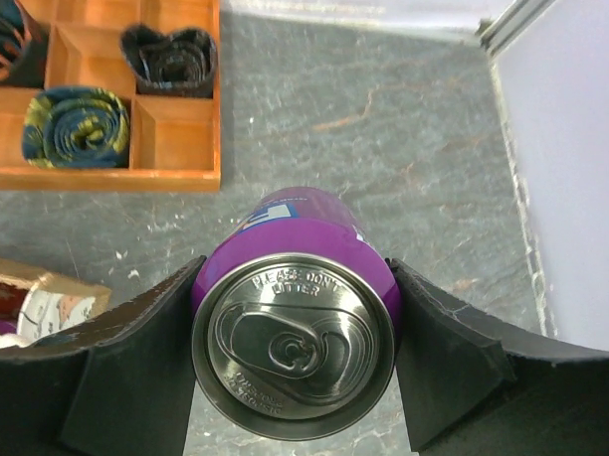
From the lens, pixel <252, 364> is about 10.2 cm away.
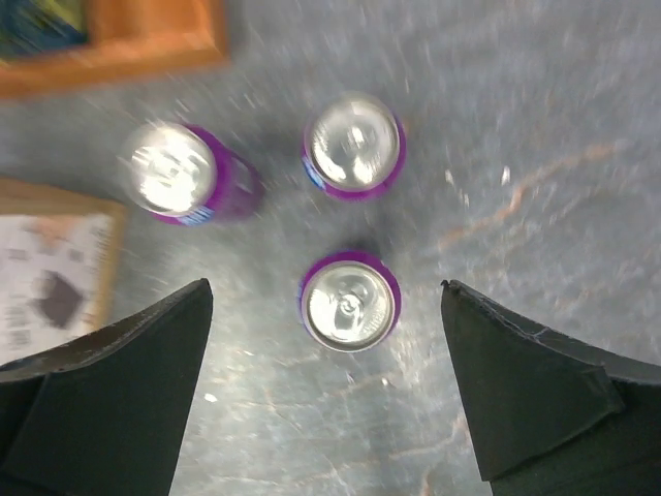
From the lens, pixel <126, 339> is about 9.1 cm away.
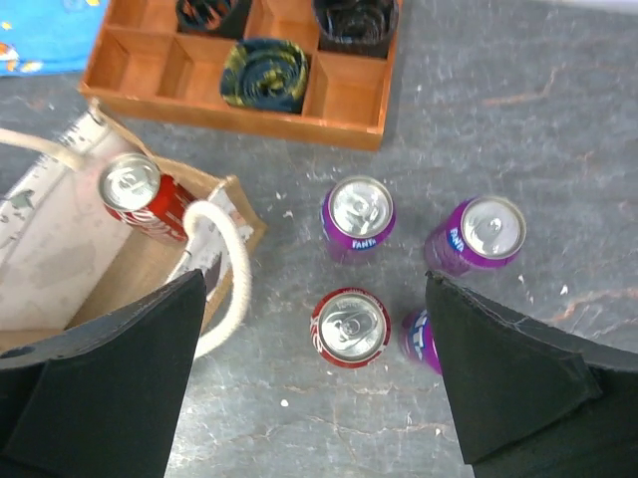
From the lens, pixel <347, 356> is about 29.7 cm away.
